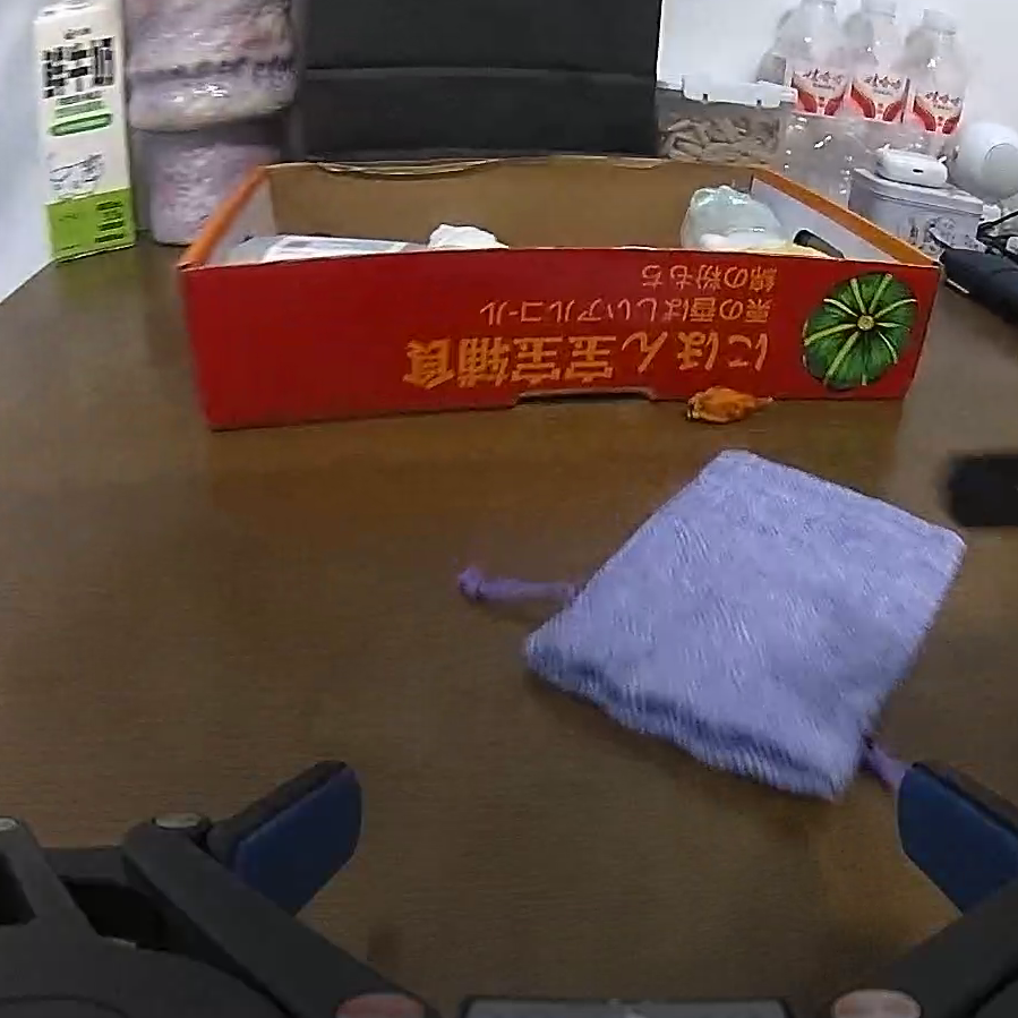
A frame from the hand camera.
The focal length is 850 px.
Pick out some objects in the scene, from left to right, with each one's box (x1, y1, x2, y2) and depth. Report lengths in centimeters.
- red cardboard box: [180, 157, 939, 428]; 31.9 cm
- purple cloth: [525, 451, 964, 797]; 23.7 cm
- white plastic bag: [679, 186, 788, 250]; 46.9 cm
- orange wrapped candy: [687, 386, 772, 424]; 34.8 cm
- plastic water bottle: [897, 9, 968, 155]; 64.1 cm

